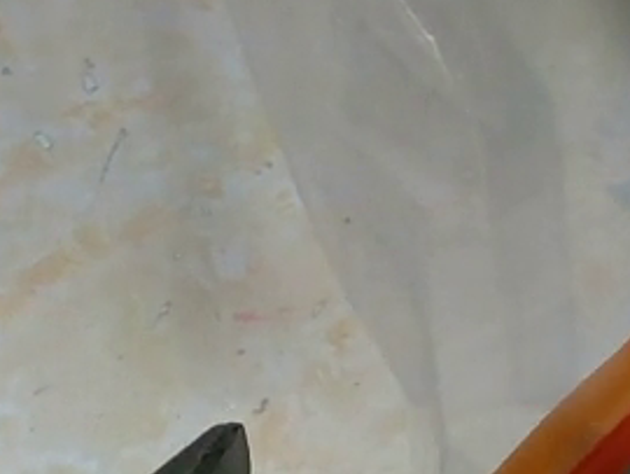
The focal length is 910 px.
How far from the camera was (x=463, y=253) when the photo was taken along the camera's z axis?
1.236ft

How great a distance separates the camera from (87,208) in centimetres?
31.0

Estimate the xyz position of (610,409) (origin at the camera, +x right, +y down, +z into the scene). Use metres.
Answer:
(0.038, 0.022, 0.113)

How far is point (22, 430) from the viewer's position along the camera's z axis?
30.4 centimetres

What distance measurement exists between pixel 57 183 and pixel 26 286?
34mm

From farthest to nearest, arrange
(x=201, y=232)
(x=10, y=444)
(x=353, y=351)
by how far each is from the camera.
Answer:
(x=353, y=351) > (x=201, y=232) > (x=10, y=444)

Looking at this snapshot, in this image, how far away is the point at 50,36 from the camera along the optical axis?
30.1cm

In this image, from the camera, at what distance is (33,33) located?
299mm

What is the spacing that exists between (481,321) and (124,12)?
0.185 m

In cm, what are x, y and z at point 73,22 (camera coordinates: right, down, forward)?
(-7.5, -6.7, 30.4)

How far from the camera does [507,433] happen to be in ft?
1.281

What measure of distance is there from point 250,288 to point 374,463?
0.307 ft

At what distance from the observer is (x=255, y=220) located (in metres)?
0.337

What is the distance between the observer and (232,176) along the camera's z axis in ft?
1.090

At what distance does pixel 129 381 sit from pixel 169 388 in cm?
1.5

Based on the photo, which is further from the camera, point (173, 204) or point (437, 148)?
point (437, 148)

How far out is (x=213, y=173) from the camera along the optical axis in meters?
0.329

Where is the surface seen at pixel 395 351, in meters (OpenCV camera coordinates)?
(0.033, 0.047, 0.370)

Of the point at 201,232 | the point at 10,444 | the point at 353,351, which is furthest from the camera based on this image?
the point at 353,351

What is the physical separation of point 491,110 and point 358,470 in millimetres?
154

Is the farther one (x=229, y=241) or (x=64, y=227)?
(x=229, y=241)

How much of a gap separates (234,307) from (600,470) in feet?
0.763

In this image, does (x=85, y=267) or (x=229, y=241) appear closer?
(x=85, y=267)
